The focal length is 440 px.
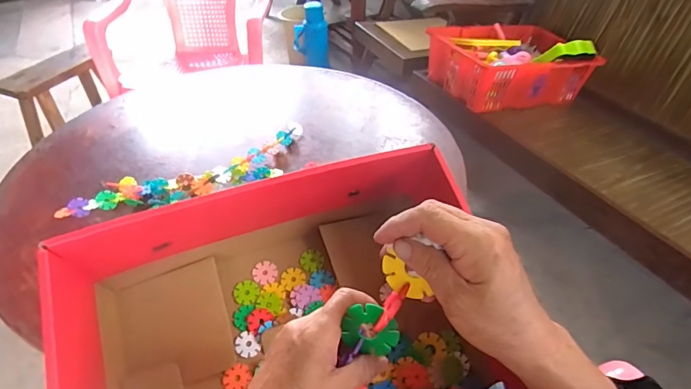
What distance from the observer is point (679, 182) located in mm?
1072

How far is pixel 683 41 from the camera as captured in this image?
1.16m

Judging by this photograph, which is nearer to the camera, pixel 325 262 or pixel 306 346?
pixel 306 346

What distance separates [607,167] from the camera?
43.12 inches

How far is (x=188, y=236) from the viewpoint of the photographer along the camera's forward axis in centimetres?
47.1

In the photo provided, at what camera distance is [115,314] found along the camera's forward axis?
0.52 m

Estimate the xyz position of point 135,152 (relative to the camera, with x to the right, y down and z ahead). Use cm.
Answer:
(-39.5, -7.9, 82.8)

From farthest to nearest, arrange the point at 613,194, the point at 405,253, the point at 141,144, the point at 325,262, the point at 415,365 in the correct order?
the point at 613,194
the point at 141,144
the point at 325,262
the point at 415,365
the point at 405,253

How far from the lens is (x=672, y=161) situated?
1.14m

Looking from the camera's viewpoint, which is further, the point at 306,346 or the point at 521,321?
the point at 306,346

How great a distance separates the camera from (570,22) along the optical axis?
1398mm

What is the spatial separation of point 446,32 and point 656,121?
64.6 centimetres

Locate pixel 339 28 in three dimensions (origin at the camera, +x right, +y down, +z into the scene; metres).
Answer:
(-0.030, -0.846, 2.256)

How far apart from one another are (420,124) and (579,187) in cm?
45.0

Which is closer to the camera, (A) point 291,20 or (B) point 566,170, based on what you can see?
(B) point 566,170

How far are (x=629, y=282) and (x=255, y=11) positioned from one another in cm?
135.3

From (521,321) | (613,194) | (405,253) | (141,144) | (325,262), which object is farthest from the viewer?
(613,194)

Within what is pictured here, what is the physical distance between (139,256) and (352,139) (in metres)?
0.50

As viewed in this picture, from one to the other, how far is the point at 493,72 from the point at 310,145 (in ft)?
2.04

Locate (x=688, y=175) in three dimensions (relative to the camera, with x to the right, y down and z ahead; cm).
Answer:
(84.7, -4.7, 109.0)

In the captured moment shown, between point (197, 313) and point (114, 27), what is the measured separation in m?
2.16

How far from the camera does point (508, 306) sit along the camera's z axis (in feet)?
0.84

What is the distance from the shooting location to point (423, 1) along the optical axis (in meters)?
1.35
